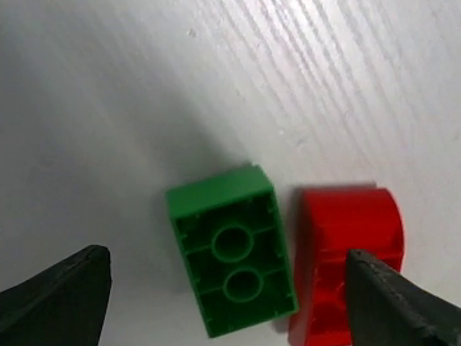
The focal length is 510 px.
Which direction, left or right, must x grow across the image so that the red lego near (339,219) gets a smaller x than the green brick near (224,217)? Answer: left
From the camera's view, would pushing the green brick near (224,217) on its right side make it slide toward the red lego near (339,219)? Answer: no
